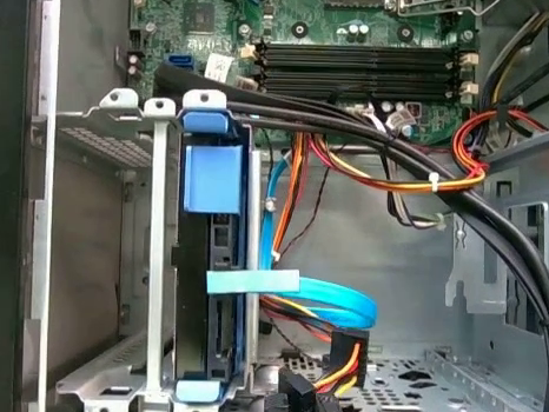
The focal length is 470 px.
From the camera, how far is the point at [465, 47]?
I'd say 331 mm.
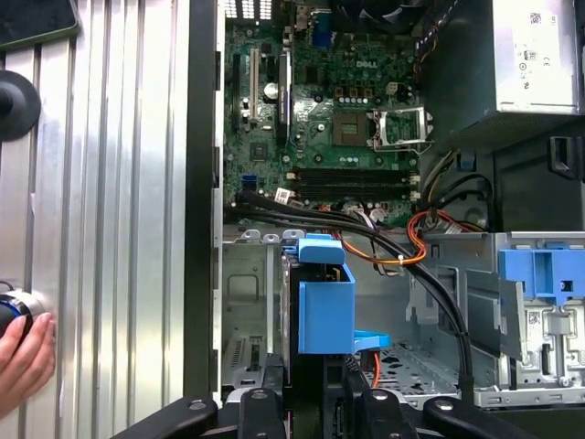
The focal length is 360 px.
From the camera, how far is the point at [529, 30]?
I'd say 315 mm.
